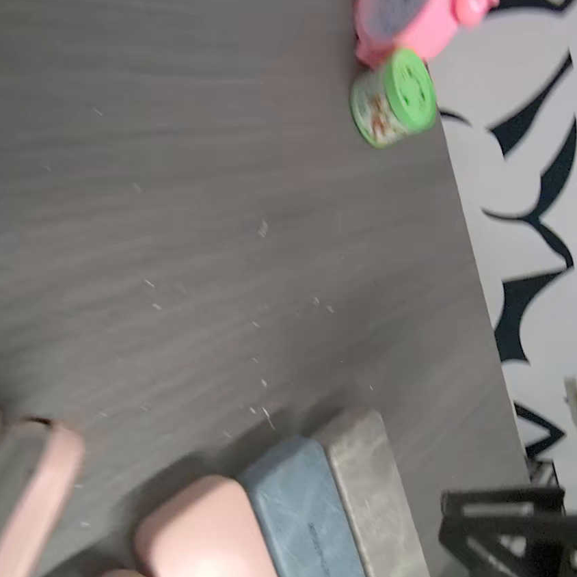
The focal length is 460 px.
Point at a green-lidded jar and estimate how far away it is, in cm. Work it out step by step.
Location: (394, 105)
Endpoints: (353, 115), (431, 80)
Apparent size = sqrt((431 - 353)**2 + (115 - 80)**2) = 85 px
Real size ~ 8.1 cm
Distance from the camera = focal length * real size / apparent size = 460 * 8.1 / 85 = 43.8 cm
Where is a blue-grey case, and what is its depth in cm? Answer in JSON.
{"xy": [290, 484], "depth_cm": 30.2}
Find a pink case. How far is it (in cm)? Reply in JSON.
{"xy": [199, 541], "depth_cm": 26.0}
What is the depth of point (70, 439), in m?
0.180
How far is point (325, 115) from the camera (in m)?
0.419
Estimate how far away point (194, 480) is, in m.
0.296
